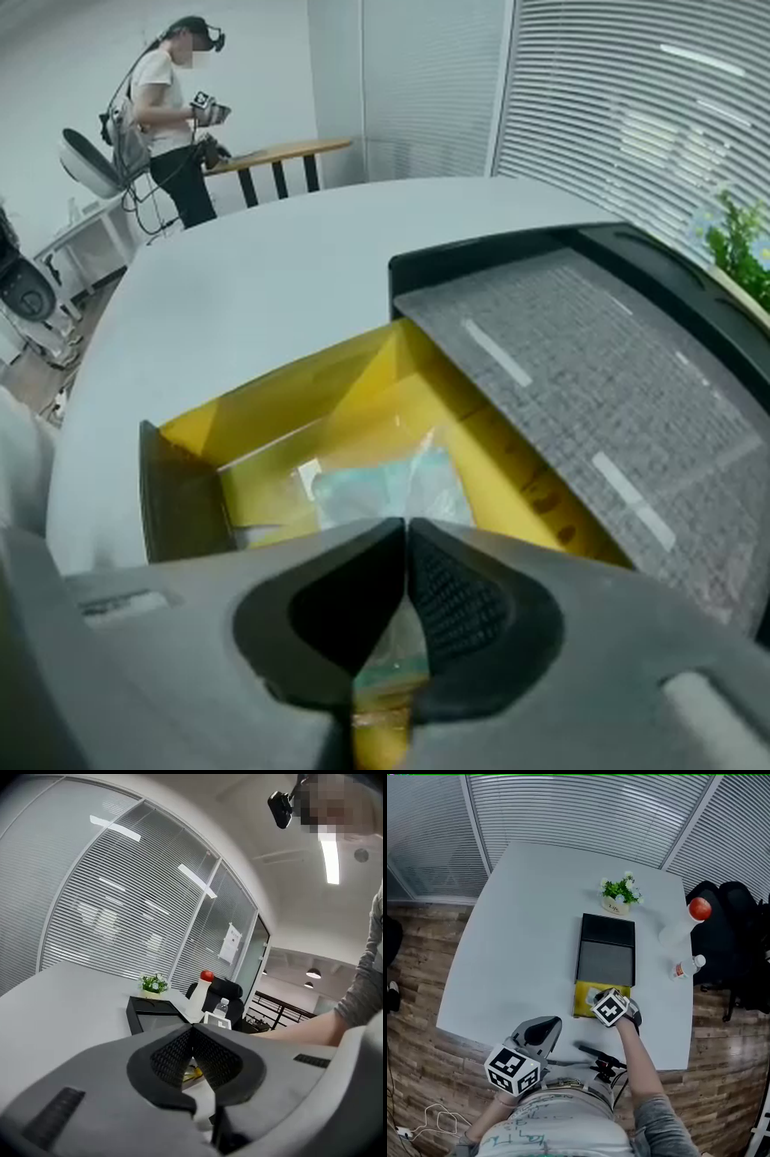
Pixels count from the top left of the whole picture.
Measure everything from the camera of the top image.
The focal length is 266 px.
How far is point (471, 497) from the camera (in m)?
0.119
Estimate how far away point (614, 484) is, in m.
0.066
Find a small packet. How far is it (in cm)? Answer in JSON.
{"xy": [372, 481], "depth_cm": 11.8}
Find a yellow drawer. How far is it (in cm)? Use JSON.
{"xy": [285, 397], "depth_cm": 11.8}
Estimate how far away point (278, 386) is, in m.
0.111
